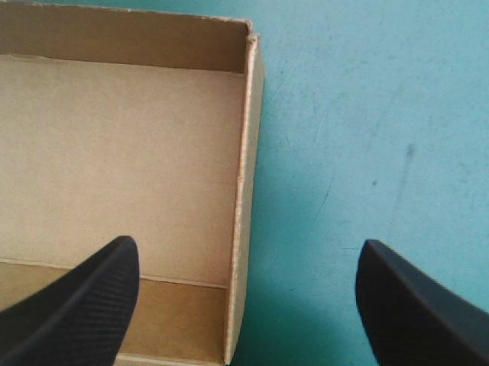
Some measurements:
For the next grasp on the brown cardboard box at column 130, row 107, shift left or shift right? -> left
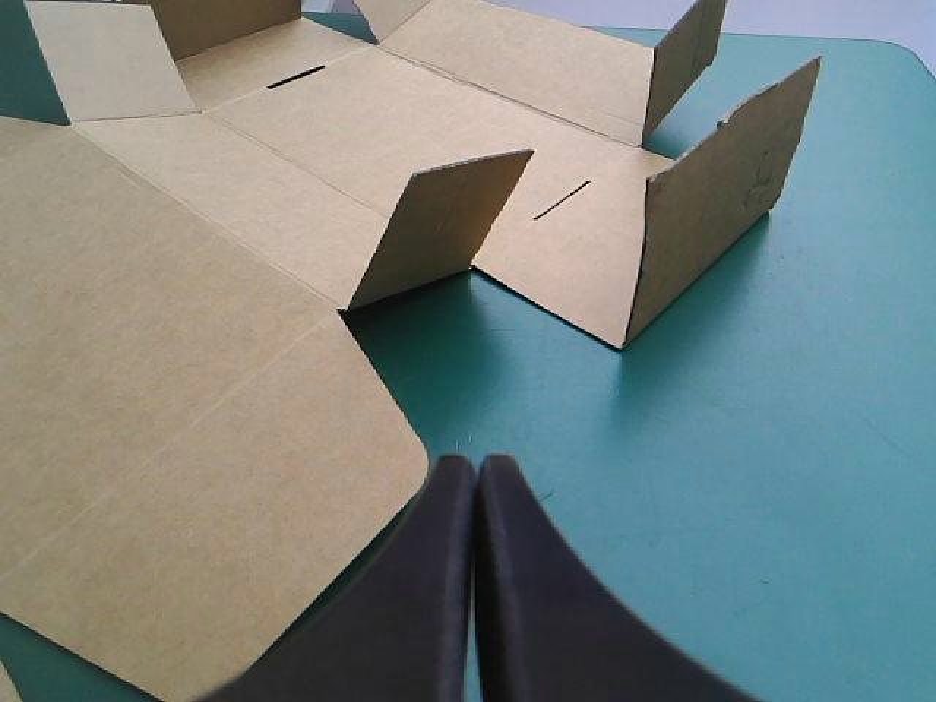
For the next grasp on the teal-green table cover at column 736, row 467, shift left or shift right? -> right
